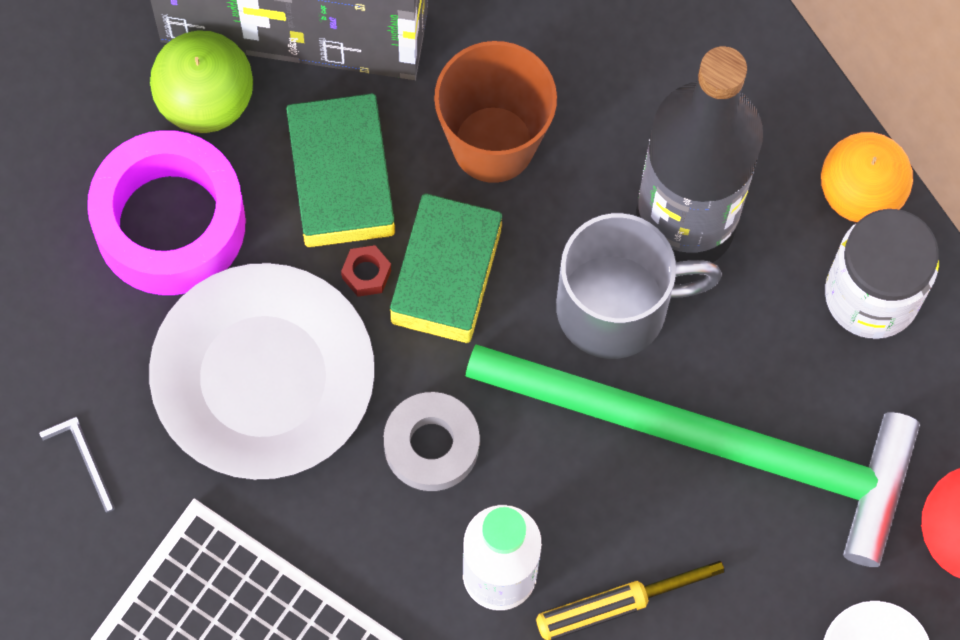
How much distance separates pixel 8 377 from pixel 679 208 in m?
0.51

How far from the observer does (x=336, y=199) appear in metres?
2.07

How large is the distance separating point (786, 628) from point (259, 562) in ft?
1.25

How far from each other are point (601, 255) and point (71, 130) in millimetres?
411

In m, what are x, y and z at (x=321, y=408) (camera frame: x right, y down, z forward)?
(-0.116, 0.065, 2.052)

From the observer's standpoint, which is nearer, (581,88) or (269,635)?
(269,635)

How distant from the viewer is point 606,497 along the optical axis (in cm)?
204.1

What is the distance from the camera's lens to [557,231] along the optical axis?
2101 millimetres

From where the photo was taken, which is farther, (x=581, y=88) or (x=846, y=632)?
(x=581, y=88)

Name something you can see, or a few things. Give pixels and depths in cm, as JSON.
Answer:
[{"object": "bottle", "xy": [702, 159], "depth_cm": 189.8}]

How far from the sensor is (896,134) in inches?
107.84

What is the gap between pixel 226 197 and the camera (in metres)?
2.06

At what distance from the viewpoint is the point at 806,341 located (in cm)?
207.8

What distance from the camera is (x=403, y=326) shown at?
207.5 cm

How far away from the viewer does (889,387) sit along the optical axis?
81.42 inches

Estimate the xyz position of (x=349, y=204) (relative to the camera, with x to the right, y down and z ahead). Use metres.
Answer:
(-0.096, -0.085, 2.072)

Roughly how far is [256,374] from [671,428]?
30.6 cm
